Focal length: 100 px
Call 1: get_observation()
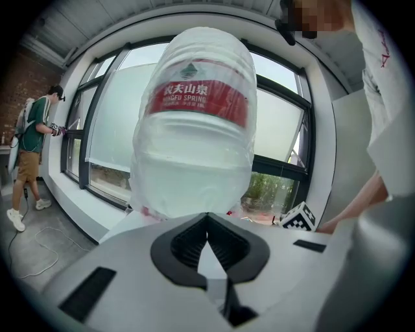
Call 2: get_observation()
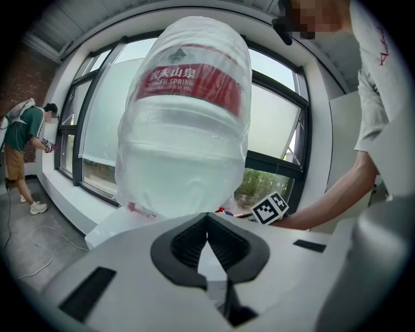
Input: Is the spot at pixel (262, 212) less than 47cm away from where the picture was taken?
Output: yes
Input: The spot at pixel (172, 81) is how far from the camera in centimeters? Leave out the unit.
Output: 9.3
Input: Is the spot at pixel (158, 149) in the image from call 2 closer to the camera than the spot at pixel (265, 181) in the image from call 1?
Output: yes
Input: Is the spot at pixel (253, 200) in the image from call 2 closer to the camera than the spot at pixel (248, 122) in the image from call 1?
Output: no
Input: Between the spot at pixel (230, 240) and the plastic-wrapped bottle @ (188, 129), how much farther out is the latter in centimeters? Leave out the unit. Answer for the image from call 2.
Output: 4.1
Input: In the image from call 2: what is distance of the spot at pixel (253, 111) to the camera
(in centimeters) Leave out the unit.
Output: 87.0
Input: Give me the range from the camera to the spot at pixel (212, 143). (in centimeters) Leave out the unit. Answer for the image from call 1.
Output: 12.6
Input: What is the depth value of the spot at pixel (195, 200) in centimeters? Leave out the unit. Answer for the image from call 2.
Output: 13.4
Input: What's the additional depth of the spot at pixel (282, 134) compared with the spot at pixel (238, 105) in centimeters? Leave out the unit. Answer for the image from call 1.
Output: 82.1
